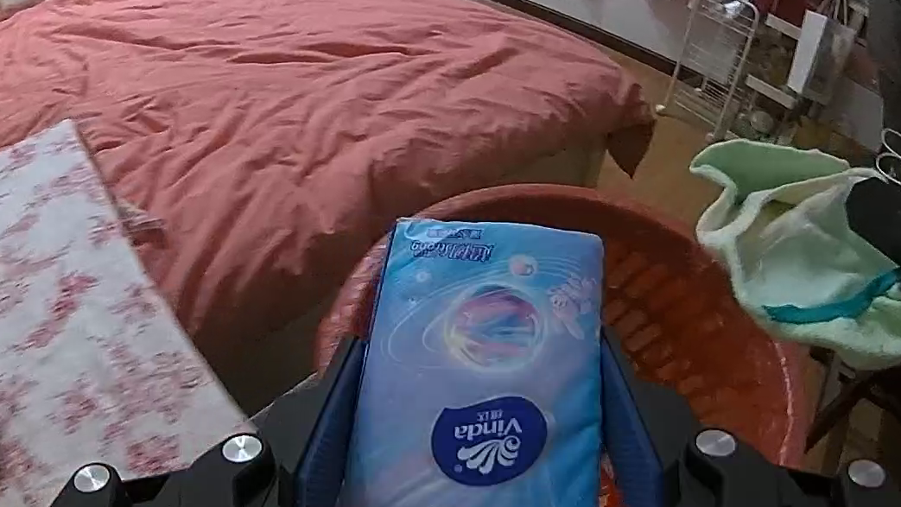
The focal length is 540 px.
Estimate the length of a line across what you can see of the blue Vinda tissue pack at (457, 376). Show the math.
Actual size ≈ 4.7 cm
Edge pixels: (364, 365), (599, 395)
Apparent size = sqrt((599 - 364)^2 + (395 - 365)^2) = 237 px
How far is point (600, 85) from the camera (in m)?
1.122
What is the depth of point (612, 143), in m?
1.339
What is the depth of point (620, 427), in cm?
9.0
